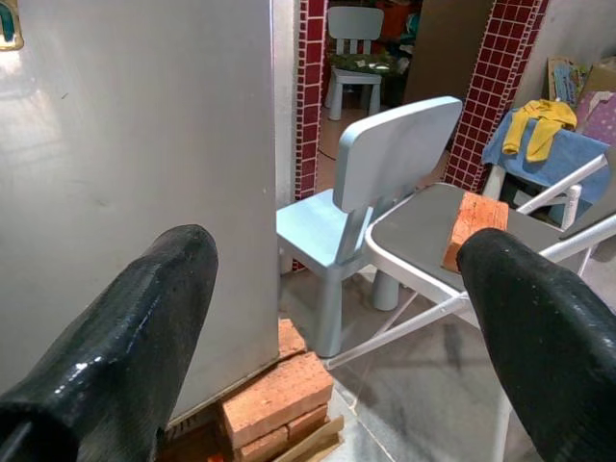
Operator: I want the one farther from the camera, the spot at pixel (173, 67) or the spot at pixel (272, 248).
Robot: the spot at pixel (272, 248)
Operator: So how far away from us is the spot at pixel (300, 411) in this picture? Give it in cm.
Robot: 77.2 centimetres
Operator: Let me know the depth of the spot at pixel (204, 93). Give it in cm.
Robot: 43.0 centimetres
